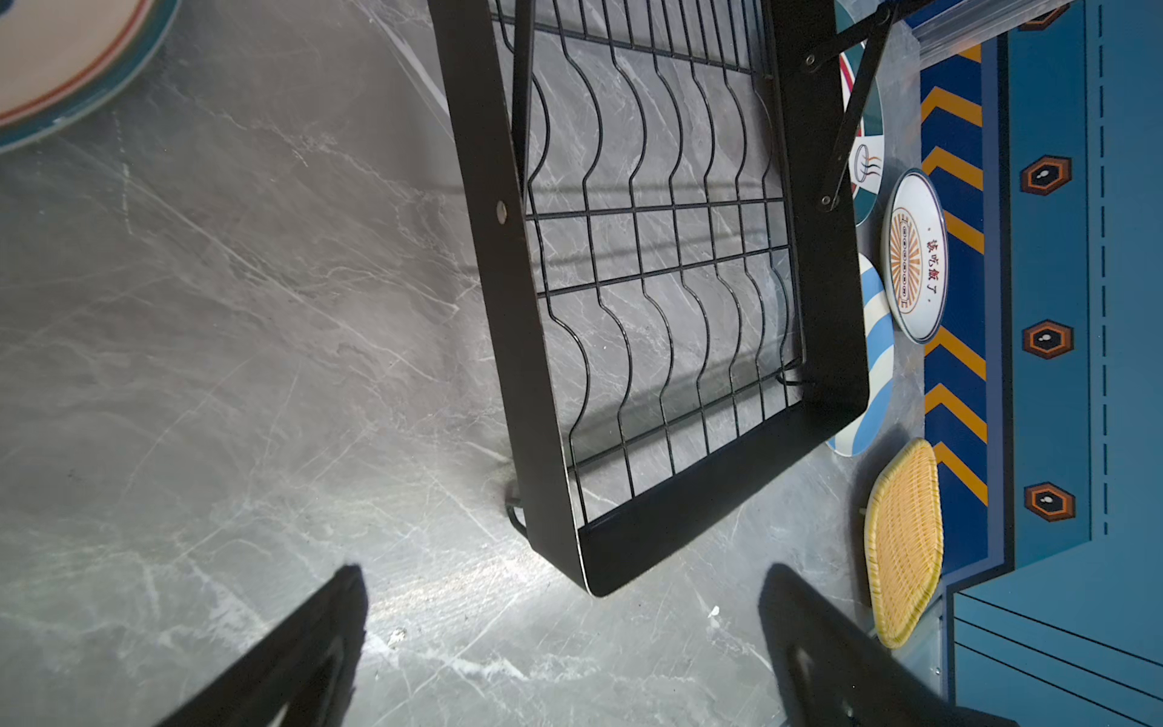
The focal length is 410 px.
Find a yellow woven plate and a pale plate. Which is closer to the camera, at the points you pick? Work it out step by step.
Yellow woven plate: at (902, 521), depth ≈ 47.8 cm
Pale plate: at (914, 248), depth ≈ 53.6 cm
Depths: 47.8 < 53.6
Closer to the camera: yellow woven plate
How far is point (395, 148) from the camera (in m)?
0.196
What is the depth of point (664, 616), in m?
0.296
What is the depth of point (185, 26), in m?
0.156
